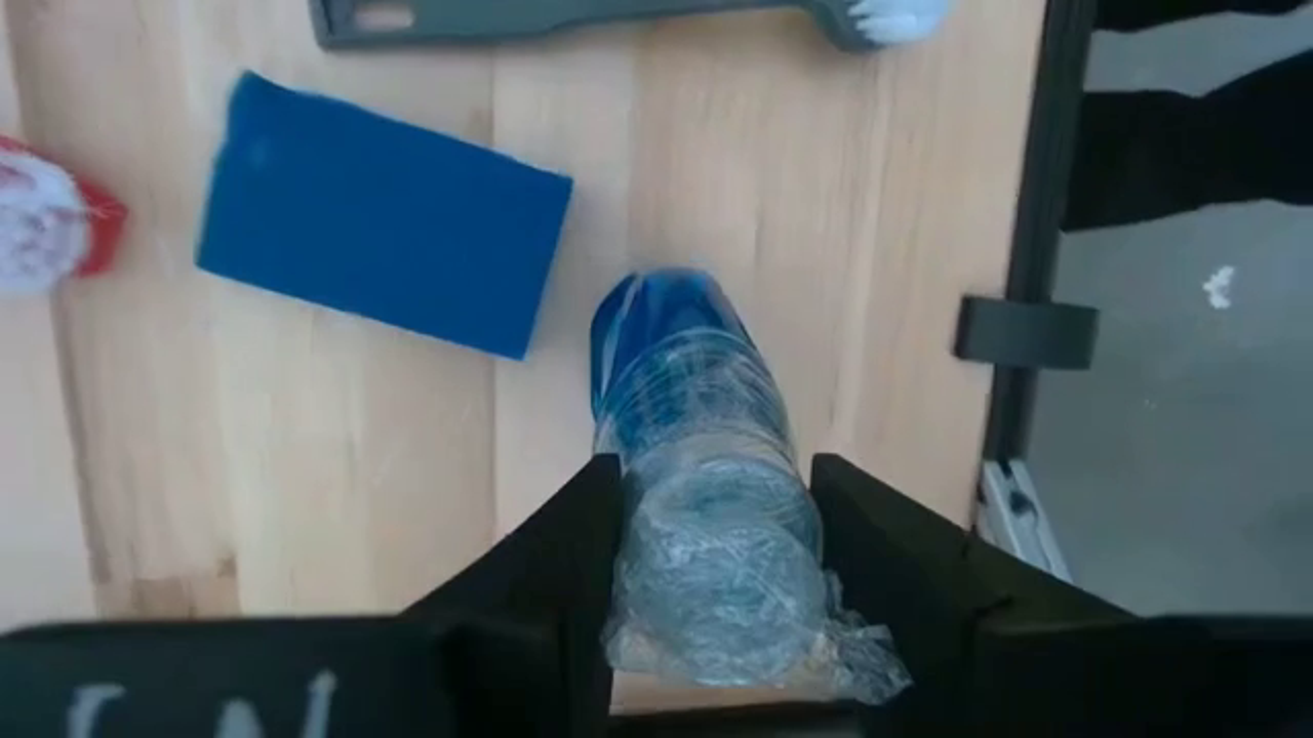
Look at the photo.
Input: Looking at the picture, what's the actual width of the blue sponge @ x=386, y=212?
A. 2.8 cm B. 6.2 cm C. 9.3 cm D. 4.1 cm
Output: B
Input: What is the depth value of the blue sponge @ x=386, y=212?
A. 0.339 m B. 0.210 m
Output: B
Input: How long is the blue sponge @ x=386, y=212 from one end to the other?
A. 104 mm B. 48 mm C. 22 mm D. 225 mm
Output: A
